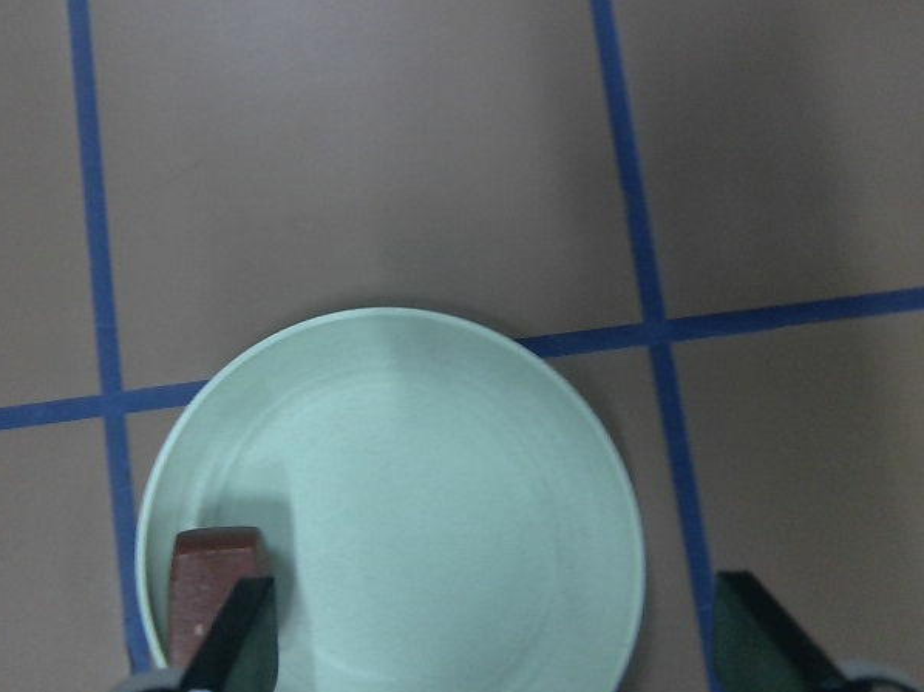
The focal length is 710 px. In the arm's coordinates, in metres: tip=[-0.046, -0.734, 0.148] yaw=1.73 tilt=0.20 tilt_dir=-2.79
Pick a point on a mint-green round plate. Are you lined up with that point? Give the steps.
Mint-green round plate: pixel (434, 490)
Spot straight below the gripper: (476, 501)
Error right in the picture ≈ -0.018 m
Error up in the picture ≈ 0.004 m
Picture right, in the arm's axes = (cos(yaw), sin(yaw)) = (cos(1.73), sin(1.73)) = (-0.159, 0.987)
Picture up, in the arm's axes = (-sin(yaw), cos(yaw)) = (-0.987, -0.159)
Move = error right × picture right + error up × picture up = -0.018 × (-0.159, 0.987) + 0.004 × (-0.987, -0.159) = (-0.001, -0.018) m
Target = tip + move = (-0.046, -0.734) + (-0.001, -0.018) = (-0.047, -0.752) m
Distance to move = √((-0.001)² + (-0.018)²) = 0.018 m
Lined up (within 0.02 m)? 0.018 < 0.02, so yes
